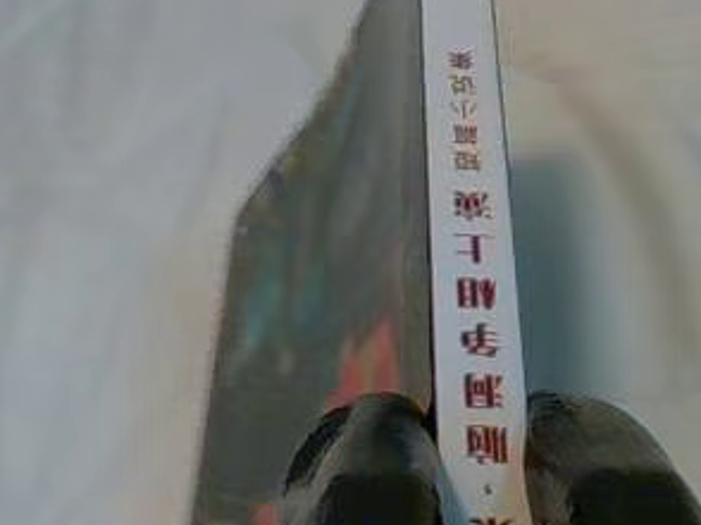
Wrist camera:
Query: How far does the point at (10, 270) lie from the point of view of this shot (m)?
Result: 0.304m.
Query: How far does the point at (675, 41) lie from the point of view of this shot (m)?
Result: 0.256m.
Query: How far does the point at (468, 366) lie from the point of view of this shot (m)?
Result: 0.096m.
Query: How far does the point at (234, 68) lie from the point of view of this shot (m)?
Result: 0.328m.
Query: How far does the point at (180, 359) lie from the point of view of this shot (m)?
Result: 0.253m.
